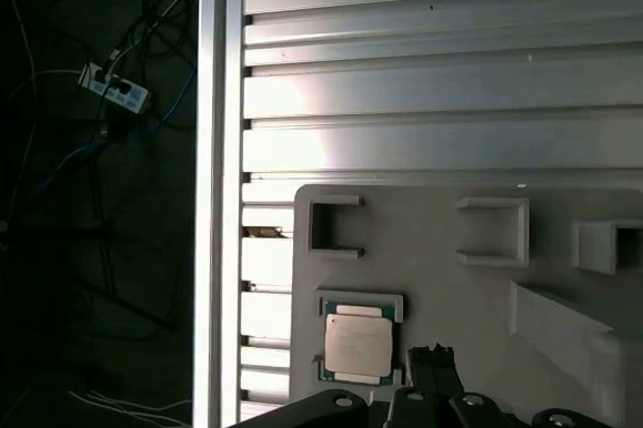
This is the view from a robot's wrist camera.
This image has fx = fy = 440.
> Tap the power strip at 123,93 on its right side, camera view. Does the power strip at 123,93 end up closer or farther, relative to the grey holder block at 606,246?
Farther.
> To focus on the grey holder block at 606,246 instead of the power strip at 123,93, should a photographer set the lens nearer or farther?
Nearer.
> Is it true or false that the power strip at 123,93 lies on the side of the grey holder block at 606,246 opposite the left?
False.
> To touch the square silver-topped cpu at 358,340, would the camera have to travel farther than the power strip at 123,93 is from it?
No.
> If you spun the picture half a turn, which of the grey holder block at 606,246 or the square silver-topped cpu at 358,340 would sit higher in the frame?
The square silver-topped cpu.
